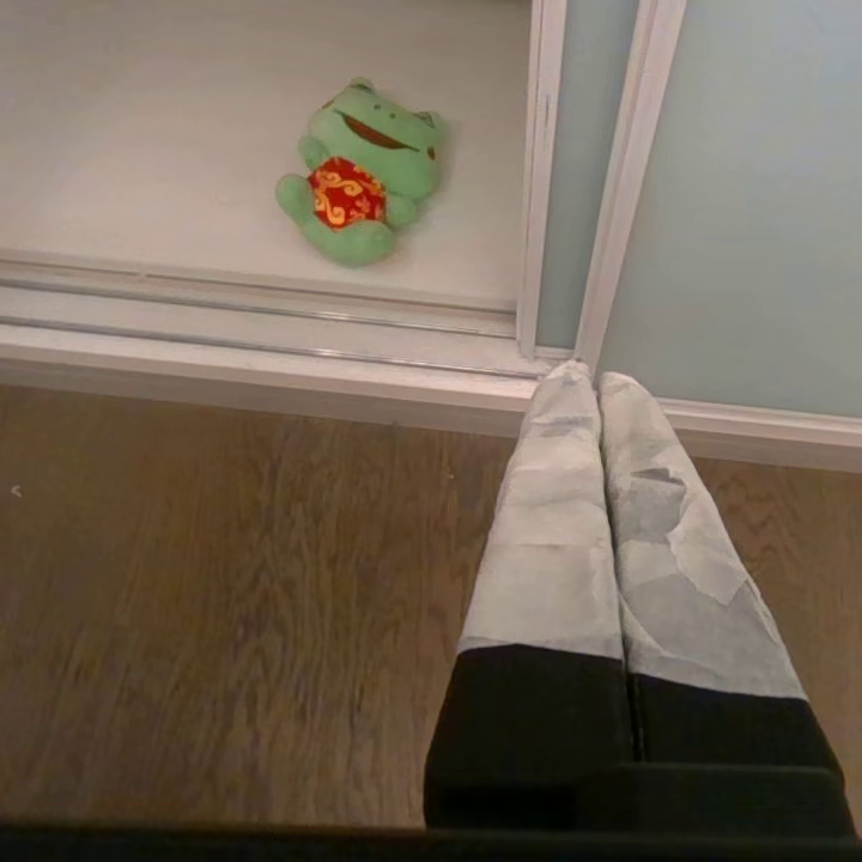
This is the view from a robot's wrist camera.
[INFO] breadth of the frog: 12.8 cm.
